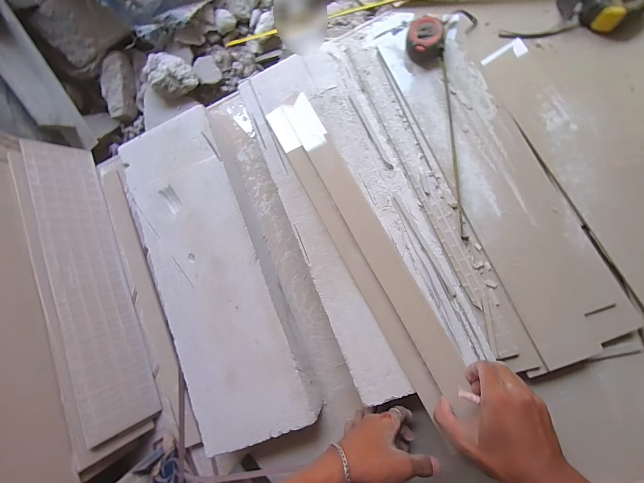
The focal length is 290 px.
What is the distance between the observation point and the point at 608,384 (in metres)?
0.43

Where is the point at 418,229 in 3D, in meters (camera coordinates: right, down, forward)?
(0.148, -0.018, 0.442)

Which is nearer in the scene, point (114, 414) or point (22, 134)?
point (114, 414)

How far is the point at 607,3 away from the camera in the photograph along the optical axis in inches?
17.90

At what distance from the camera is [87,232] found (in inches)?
23.30

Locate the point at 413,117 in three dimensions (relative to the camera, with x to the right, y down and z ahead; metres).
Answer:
(0.158, -0.214, 0.494)

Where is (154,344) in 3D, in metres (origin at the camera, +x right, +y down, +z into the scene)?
(-0.342, 0.210, 0.588)

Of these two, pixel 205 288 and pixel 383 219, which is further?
pixel 205 288

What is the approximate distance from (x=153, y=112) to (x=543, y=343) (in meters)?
0.93

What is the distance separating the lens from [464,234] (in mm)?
456

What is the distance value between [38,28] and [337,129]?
69.7cm

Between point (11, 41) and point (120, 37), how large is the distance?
8.06 inches

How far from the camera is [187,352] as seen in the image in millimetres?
493

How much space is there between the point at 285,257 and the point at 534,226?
0.42 meters

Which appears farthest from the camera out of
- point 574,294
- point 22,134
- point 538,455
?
point 22,134

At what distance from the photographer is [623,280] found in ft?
1.40

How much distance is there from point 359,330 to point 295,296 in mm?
153

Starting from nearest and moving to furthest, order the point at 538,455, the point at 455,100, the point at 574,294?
the point at 538,455 < the point at 574,294 < the point at 455,100

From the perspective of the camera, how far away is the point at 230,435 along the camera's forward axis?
1.519ft

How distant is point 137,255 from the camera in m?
0.60

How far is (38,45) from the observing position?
615 mm

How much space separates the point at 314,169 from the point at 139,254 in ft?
1.38

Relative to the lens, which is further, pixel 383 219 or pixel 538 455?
pixel 383 219
